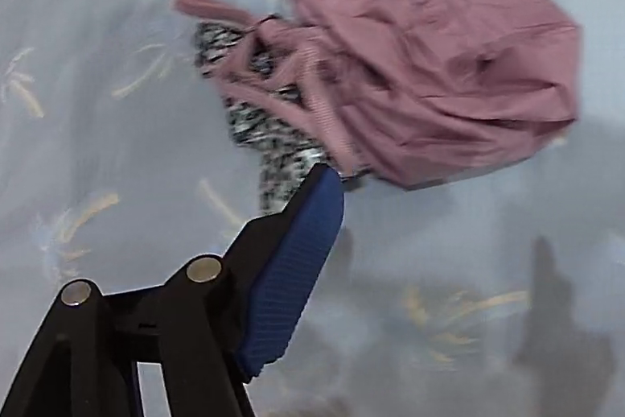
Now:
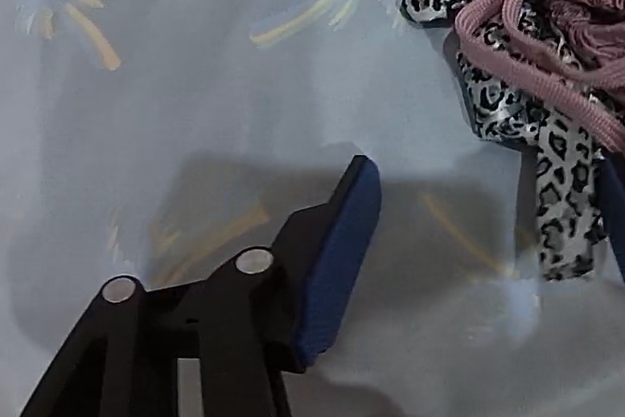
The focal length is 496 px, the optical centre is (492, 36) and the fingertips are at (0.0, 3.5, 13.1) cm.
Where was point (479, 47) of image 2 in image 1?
[230, 86]
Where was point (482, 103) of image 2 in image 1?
[232, 121]
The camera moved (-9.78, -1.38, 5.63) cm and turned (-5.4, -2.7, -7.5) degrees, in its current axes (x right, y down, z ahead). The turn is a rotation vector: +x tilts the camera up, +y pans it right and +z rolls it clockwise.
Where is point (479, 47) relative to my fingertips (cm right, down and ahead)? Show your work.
In image 1: (230, 86)
Lens distortion: too large to triangulate
Depth ≈ 12.9 cm
Right of the camera = (x − centre x) × depth ÷ focal length = (479 − 492) × 12.9 ÷ 496 = -0.3 cm
Down from the camera = (y − centre y) × depth ÷ focal length = (47 − 36) × 12.9 ÷ 496 = 0.3 cm
Offset = (right, down, depth) − fingertips = (-0.3, 0.3, 12.9) − (0.0, 3.5, 13.1) = (-0.3, -3.2, -0.2) cm
Would closing now pinch that exact spot? no
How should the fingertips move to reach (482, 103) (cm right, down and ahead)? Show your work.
In image 1: (232, 121)
Lens distortion: too large to triangulate
Depth ≈ 13.2 cm
Right of the camera = (x − centre x) × depth ÷ focal length = (482 − 492) × 13.2 ÷ 496 = -0.3 cm
Down from the camera = (y − centre y) × depth ÷ focal length = (103 − 36) × 13.2 ÷ 496 = 1.8 cm
Offset = (right, down, depth) − fingertips = (-0.3, 1.8, 13.2) − (0.0, 3.5, 13.1) = (-0.3, -1.7, 0.1) cm
Would closing now pinch that exact spot? maybe
